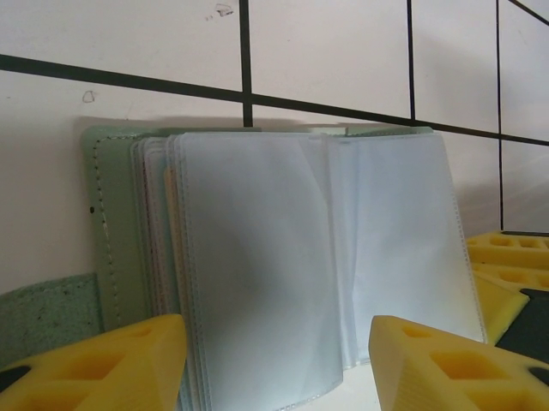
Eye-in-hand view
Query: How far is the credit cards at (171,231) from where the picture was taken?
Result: 9.9 cm
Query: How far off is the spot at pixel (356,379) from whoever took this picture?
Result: 15.4 cm
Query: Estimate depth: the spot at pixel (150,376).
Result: 7.2 cm
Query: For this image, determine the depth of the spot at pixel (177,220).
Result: 9.8 cm
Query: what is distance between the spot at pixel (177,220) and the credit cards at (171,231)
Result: 0.4 cm
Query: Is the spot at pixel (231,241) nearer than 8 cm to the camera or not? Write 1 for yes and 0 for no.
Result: 0
